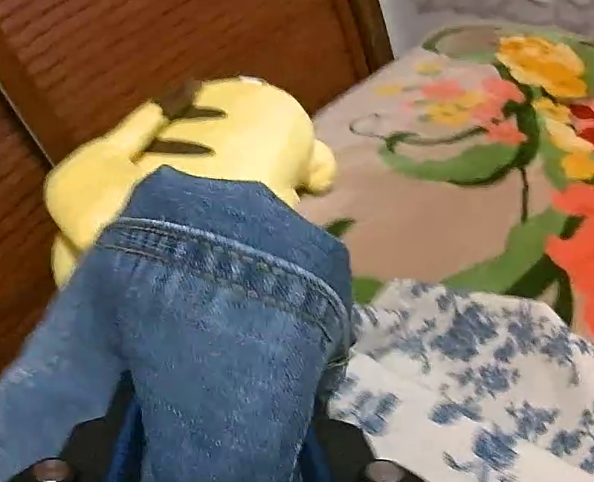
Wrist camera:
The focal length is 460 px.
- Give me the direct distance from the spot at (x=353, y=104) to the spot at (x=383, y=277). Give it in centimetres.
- 33.4 centimeters
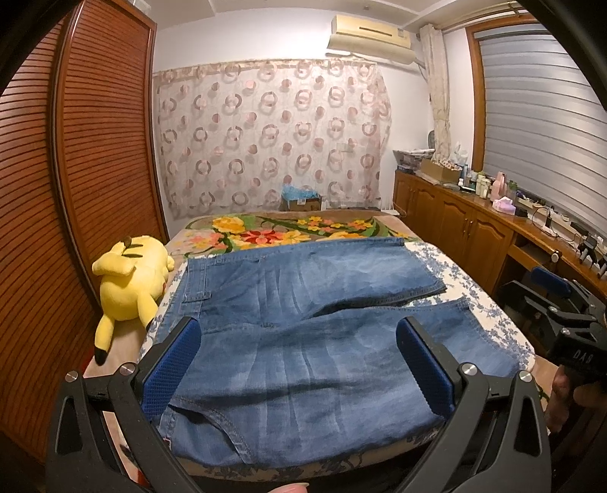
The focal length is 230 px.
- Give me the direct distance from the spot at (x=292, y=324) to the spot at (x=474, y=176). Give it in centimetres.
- 194.7 centimeters
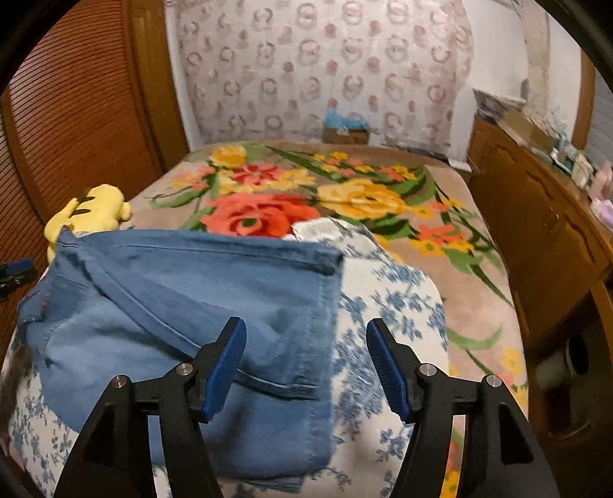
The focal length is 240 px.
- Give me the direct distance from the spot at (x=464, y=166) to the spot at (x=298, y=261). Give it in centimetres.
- 189.7 centimeters
